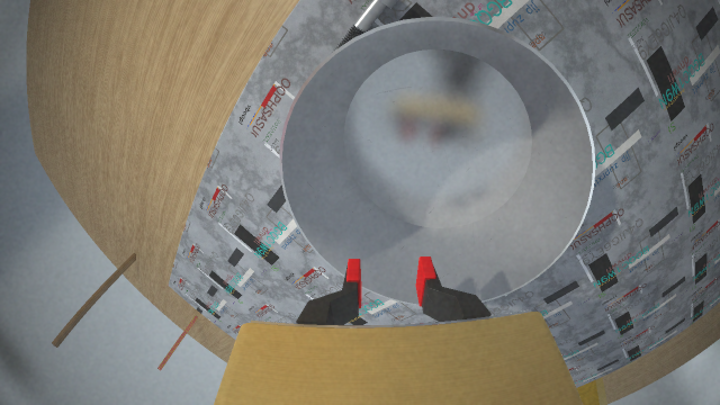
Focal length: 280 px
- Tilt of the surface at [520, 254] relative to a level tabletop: 85 degrees
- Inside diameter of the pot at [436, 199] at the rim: 19.1 cm
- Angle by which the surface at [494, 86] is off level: 0 degrees
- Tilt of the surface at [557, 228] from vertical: 3 degrees
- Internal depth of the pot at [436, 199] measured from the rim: 8.2 cm
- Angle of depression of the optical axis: 55 degrees
